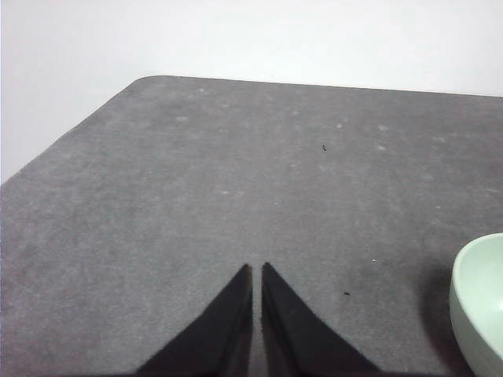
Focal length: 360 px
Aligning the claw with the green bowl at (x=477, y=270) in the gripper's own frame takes 148 millimeters right and 66 millimeters down.
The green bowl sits 243 millimeters from the camera.
